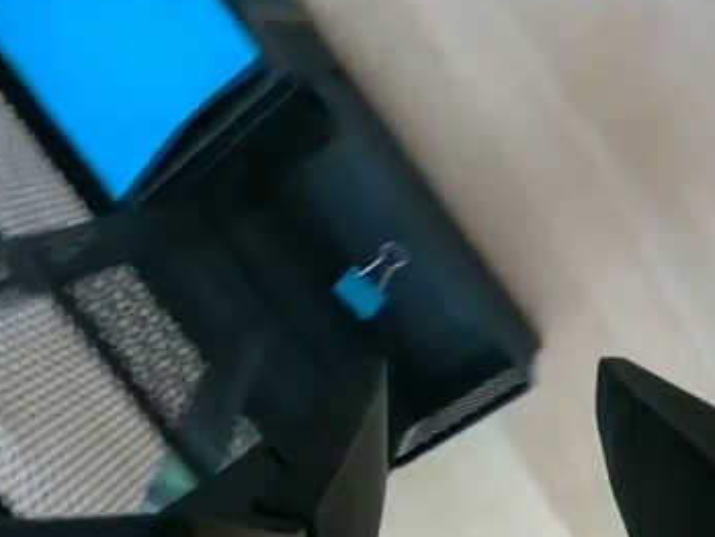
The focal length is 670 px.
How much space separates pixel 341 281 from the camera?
22.1 cm

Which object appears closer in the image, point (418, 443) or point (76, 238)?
point (76, 238)

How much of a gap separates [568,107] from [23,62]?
0.586 feet

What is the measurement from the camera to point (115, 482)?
6.83 inches

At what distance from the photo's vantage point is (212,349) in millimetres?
170

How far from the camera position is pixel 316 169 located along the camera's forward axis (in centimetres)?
21.6

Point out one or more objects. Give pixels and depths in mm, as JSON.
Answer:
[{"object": "small blue clip", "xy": [369, 283], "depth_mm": 220}]

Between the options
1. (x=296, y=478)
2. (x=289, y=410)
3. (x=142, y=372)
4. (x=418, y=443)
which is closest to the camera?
(x=296, y=478)

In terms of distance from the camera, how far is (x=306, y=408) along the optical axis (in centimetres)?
18.3

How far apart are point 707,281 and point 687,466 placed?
0.135 m

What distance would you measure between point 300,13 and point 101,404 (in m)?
0.126

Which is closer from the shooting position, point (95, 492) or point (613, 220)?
point (95, 492)

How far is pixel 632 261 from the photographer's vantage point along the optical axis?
0.193 meters

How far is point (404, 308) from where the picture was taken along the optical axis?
8.63 inches

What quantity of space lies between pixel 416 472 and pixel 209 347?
0.331 ft

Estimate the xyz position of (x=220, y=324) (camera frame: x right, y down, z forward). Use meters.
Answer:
(-0.035, 0.015, 0.177)

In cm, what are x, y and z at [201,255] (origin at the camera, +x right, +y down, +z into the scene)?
(-4.2, -0.4, 18.7)

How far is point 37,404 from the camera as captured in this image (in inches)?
6.76
